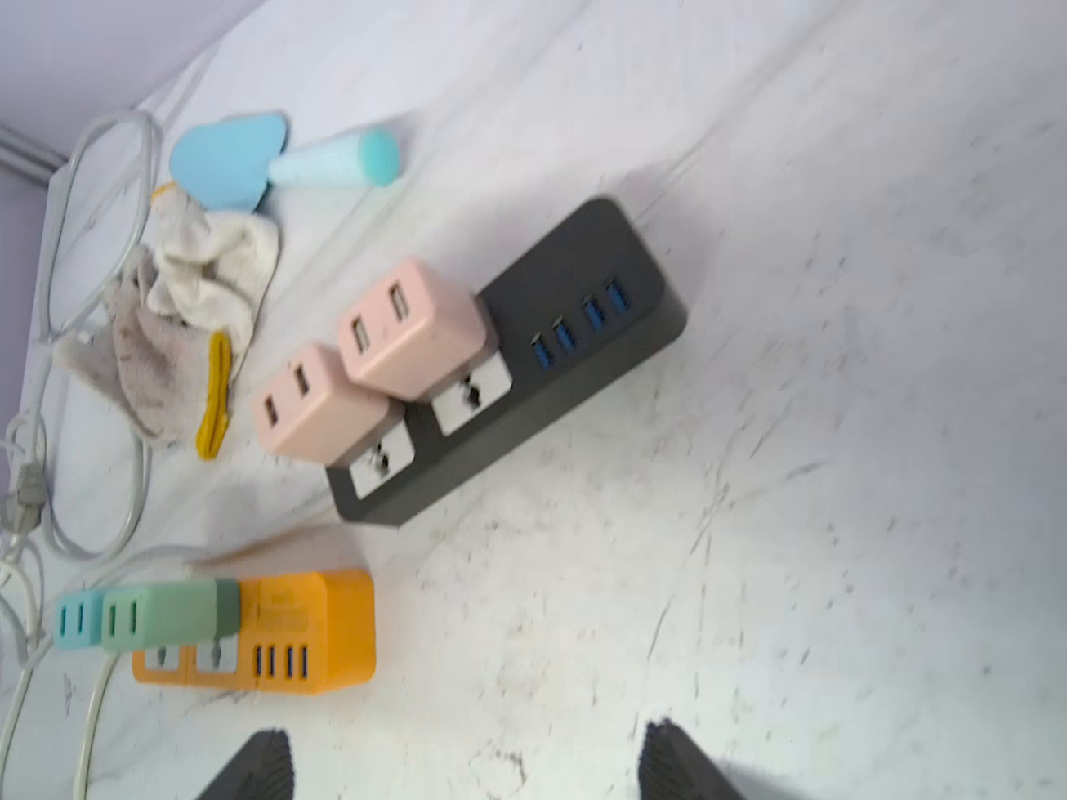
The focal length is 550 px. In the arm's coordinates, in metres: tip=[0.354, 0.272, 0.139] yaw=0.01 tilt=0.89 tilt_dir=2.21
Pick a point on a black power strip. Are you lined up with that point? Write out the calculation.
Black power strip: at (586, 310)
Spot straight below the gripper: (657, 659)
Offset right in the image ~ -0.008 m
Offset up in the image ~ 0.111 m
Image right, in the arm's axes = (cos(yaw), sin(yaw)) = (cos(0.01), sin(0.01)) = (1.000, 0.010)
Image up, in the arm's axes = (-sin(yaw), cos(yaw)) = (-0.010, 1.000)
Move = offset right * image right + offset up * image up = -0.008 * (1.000, 0.010) + 0.111 * (-0.010, 1.000) = (-0.009, 0.111) m
New position = tip + move = (0.354, 0.272) + (-0.009, 0.111) = (0.345, 0.383) m
Length of the move = sqrt((-0.009)**2 + 0.111**2) = 0.111 m
Lined up (within 0.02 m)? 0.111 >= 0.02, so no
